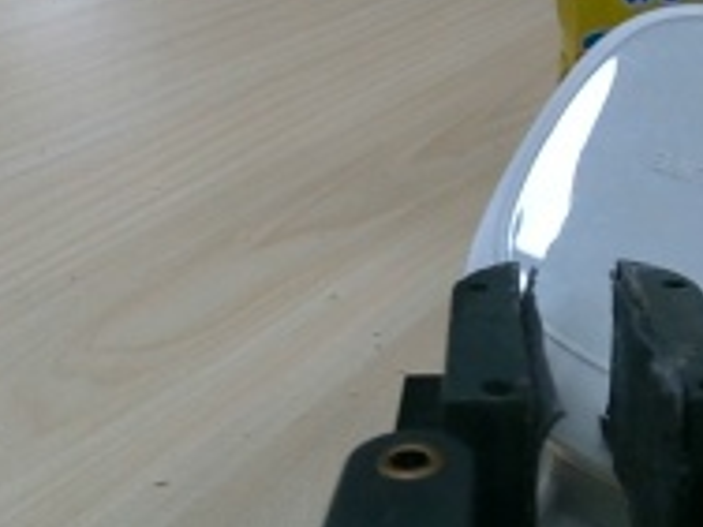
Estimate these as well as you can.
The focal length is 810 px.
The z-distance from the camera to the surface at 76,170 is thirty-five centimetres.
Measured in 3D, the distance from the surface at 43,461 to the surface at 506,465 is twenty centimetres.
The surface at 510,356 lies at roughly eight centimetres from the camera.
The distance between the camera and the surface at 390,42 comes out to forty-five centimetres.
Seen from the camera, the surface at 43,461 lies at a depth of twenty-four centimetres.
